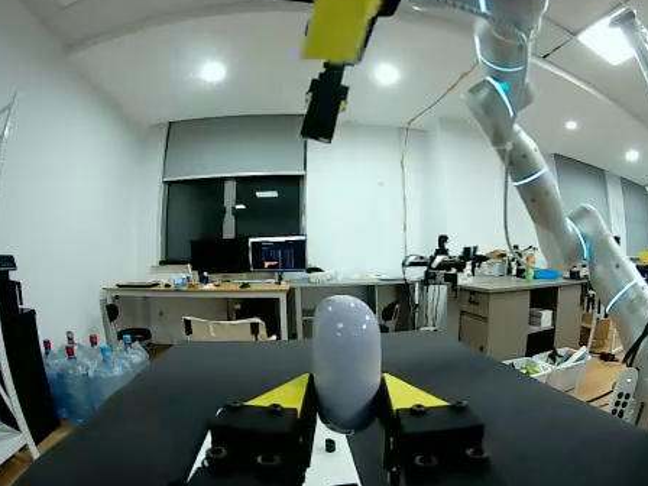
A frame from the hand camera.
**Question:** What depth would a depth sensor at the camera report for point (499, 255)? Give it in meters. Number only.
**Answer:** 2.50

**Question:** what is distance of point (385, 155) to the camera
Give it in meters. Number only.
**Answer:** 3.17

**Question:** Give me the depth of point (590, 162). Give it in meters. Number only.
**Answer:** 3.45

**Question:** Report the depth value at point (224, 217). Give it in meters. Number only.
**Answer:** 3.09

**Question:** Estimate the camera's range to point (465, 294). Give it in meters. Number only.
**Answer:** 1.99

**Question:** Depth of point (288, 323) from the viewer? Give it in meters. Number only.
**Answer:** 2.62

**Question:** Checking: how far is point (590, 162) from point (224, 217)? Give it in meters. Number only.
**Answer:** 5.51

**Question:** Range to point (437, 96)? Give it in meters. Number only.
**Answer:** 2.57

